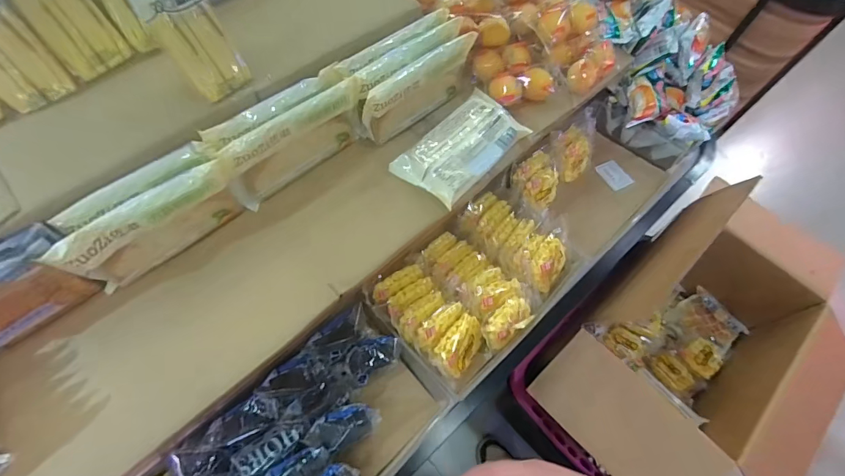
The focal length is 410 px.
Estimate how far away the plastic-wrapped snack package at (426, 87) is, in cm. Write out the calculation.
Edge pixels: (361, 116), (475, 42)
Real span ≈ 18.4 cm
Span in the image = √((475 − 361)² + (116 − 42)²) = 136 px
Distance from the camera = focal length × real span / span in the image = 410 × 18.4 / 136 = 55.5 cm
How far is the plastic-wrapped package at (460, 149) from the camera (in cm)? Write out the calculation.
Edge pixels: (415, 186), (500, 104)
Real span ≈ 16.1 cm
Span in the image = √((500 − 415)² + (186 − 104)²) = 118 px
Distance from the camera = focal length × real span / span in the image = 410 × 16.1 / 118 = 55.9 cm
